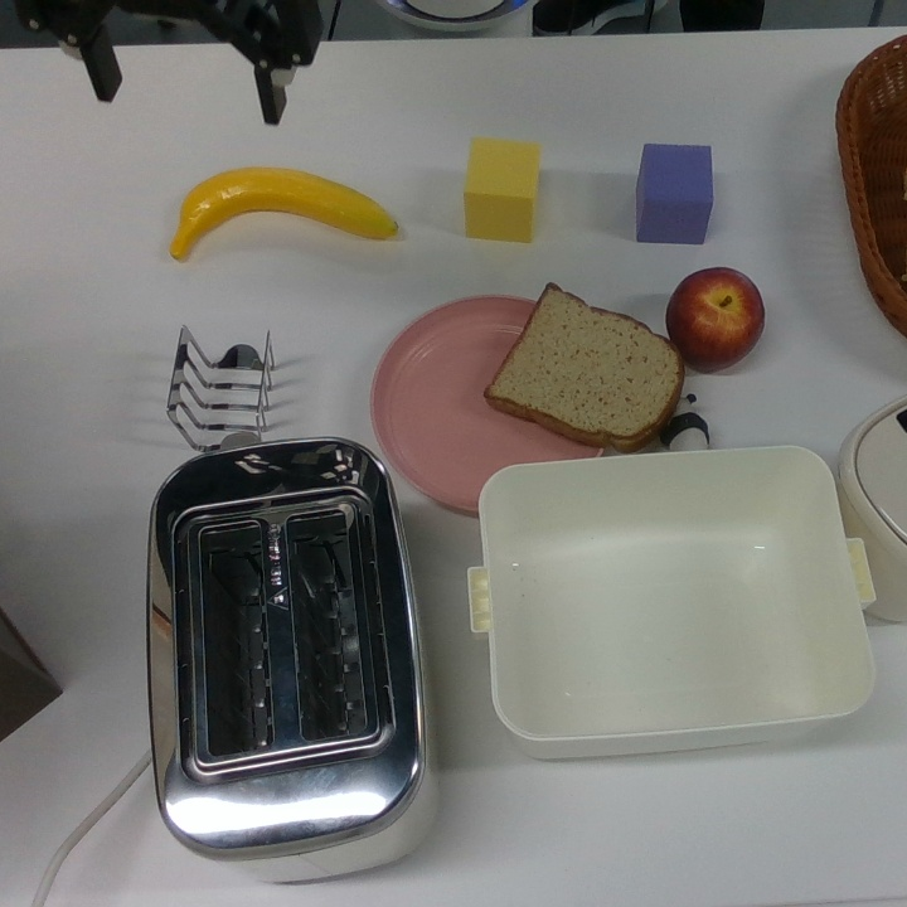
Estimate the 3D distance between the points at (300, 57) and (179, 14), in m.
0.061
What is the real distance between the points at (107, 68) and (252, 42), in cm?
9.9
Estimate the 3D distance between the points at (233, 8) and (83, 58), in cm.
8.8
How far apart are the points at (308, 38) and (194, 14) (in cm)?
5.5
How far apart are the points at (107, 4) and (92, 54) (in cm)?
4.5
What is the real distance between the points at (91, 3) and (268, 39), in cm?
8.5
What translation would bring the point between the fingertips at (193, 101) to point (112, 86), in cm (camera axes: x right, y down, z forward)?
-4.3, -0.8, -0.2
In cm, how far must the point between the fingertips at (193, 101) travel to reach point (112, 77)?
4.5
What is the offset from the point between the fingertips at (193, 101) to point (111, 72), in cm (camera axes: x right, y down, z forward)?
-4.2, -1.4, -0.7
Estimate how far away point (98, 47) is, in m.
0.591
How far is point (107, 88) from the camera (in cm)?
60.9
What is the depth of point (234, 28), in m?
0.552
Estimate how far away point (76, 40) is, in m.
0.576
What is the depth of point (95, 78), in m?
0.598
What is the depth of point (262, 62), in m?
0.572
